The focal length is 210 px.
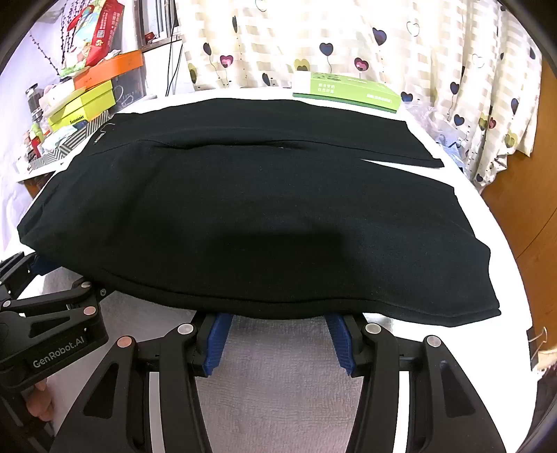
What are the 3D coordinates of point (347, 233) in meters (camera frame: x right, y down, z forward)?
(0.047, -0.001, 0.135)

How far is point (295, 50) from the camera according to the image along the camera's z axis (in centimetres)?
45.7

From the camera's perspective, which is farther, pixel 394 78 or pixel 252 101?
pixel 394 78

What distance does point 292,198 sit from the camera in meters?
0.157

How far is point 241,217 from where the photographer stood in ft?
0.471

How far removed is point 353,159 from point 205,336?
20.0 centimetres

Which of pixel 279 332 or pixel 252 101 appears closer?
pixel 279 332

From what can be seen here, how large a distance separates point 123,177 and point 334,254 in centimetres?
21.4

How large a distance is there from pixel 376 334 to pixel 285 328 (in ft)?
0.175

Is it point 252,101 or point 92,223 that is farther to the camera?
point 252,101

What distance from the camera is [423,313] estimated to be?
10.0cm

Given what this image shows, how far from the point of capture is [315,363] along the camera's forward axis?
3.83 inches

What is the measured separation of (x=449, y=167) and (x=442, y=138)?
0.402 m

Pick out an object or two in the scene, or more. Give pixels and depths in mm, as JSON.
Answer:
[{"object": "white cloth-covered table", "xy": [279, 380], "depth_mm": 90}]

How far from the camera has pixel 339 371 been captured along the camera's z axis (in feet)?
0.307

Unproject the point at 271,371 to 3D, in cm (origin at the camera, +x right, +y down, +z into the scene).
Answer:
(-0.3, 7.0, 9.3)

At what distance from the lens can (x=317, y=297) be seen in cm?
10.5

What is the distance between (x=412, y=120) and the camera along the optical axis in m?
0.345
